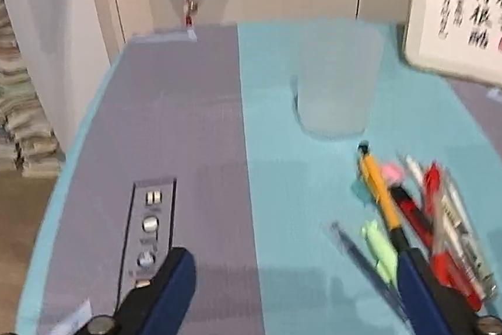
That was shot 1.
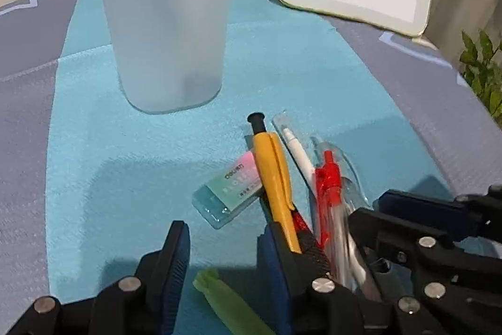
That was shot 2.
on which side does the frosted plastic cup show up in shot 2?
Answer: Left.
